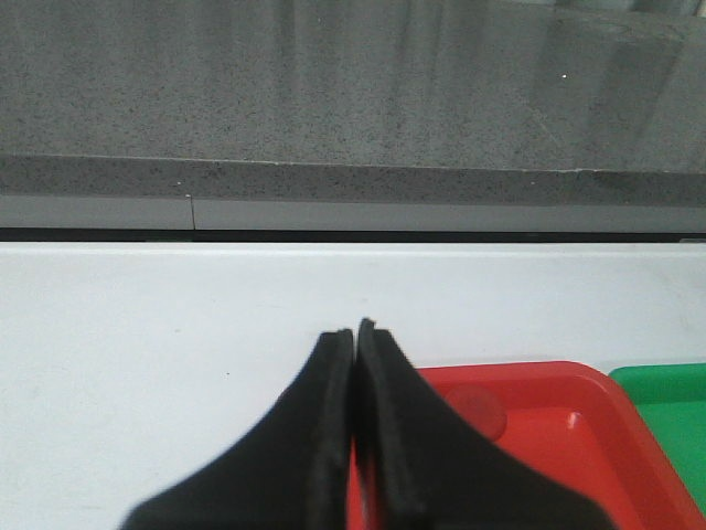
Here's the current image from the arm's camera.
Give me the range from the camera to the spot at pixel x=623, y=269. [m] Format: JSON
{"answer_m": 0.577}
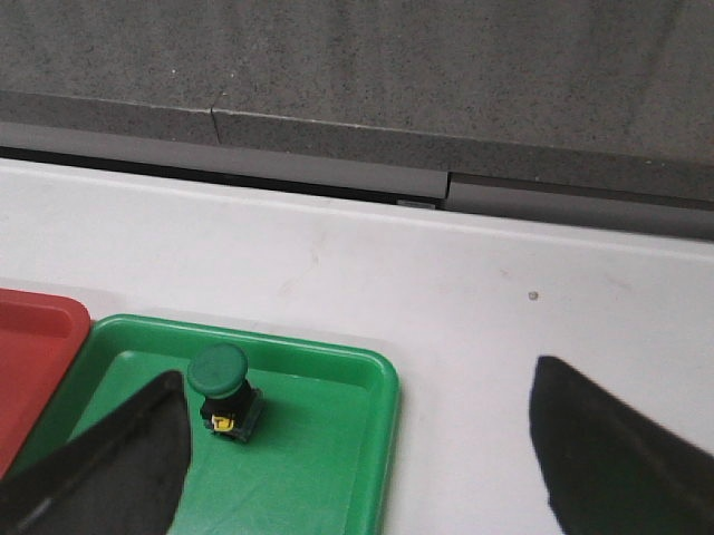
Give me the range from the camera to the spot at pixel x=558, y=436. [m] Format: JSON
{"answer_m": 0.100}
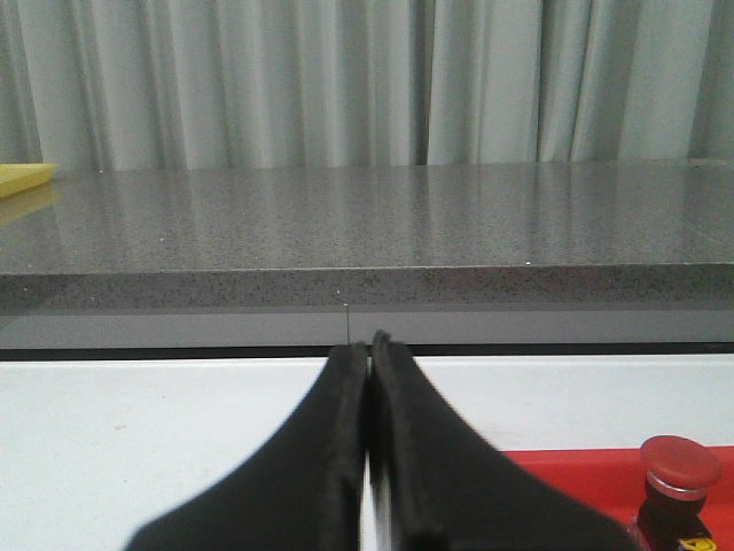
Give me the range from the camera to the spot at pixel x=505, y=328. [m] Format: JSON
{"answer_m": 0.577}
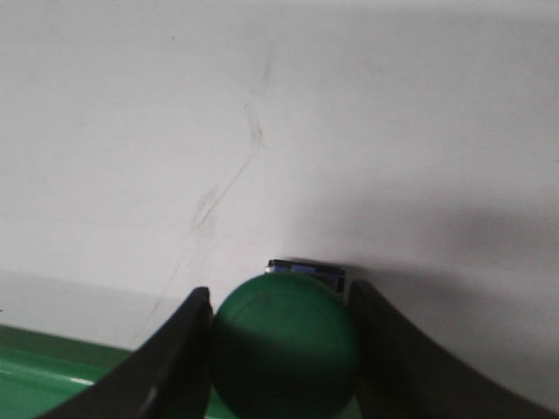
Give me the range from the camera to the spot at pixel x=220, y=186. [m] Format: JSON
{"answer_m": 0.194}
